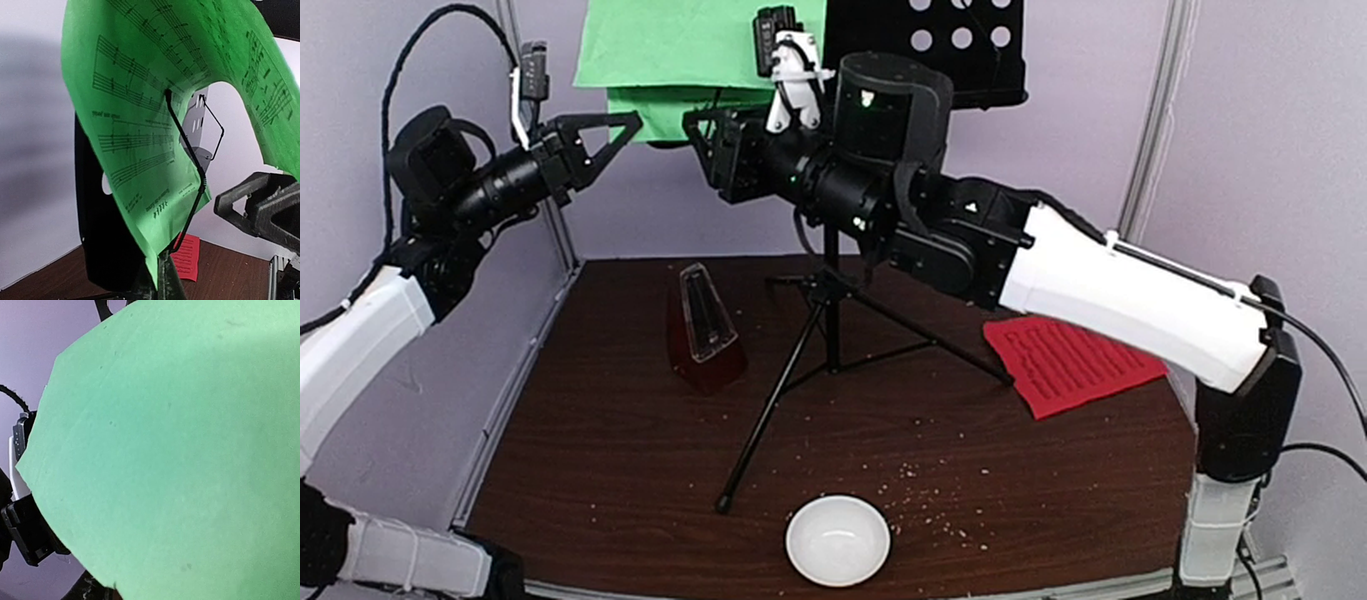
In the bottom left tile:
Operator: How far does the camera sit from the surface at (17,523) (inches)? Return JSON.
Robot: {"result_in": 6.2}
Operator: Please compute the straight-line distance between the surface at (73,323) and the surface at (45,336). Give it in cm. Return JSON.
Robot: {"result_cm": 9.4}
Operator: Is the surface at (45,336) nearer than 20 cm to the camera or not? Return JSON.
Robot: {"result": false}
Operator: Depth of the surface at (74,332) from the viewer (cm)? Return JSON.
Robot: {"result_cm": 51.2}
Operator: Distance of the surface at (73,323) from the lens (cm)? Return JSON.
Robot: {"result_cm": 50.6}
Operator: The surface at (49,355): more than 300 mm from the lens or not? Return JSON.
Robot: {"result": true}
